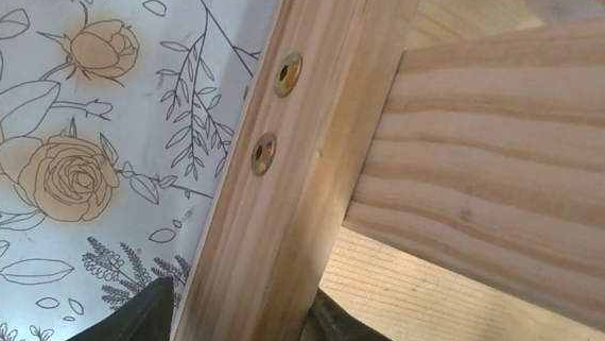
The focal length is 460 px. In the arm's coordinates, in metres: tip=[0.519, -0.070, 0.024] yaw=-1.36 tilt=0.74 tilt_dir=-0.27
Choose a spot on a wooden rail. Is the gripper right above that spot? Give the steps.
Wooden rail: at (265, 203)
Going straight down, the gripper lands at: (234, 286)
Offset right in the picture ~ -0.001 m
Offset up in the picture ~ 0.032 m
Picture right, in the arm's axes = (cos(yaw), sin(yaw)) = (cos(-1.36), sin(-1.36)) = (0.209, -0.978)
Picture up, in the arm's axes = (-sin(yaw), cos(yaw)) = (0.978, 0.209)
Move = offset right * picture right + offset up * picture up = -0.001 * (0.209, -0.978) + 0.032 * (0.978, 0.209) = (0.031, 0.008) m
Goal = tip + move = (0.519, -0.070) + (0.031, 0.008) = (0.550, -0.062) m
Distance to move = sqrt(0.031**2 + 0.008**2) = 0.032 m
Lined up (within 0.02 m)? 0.032 >= 0.02, so no
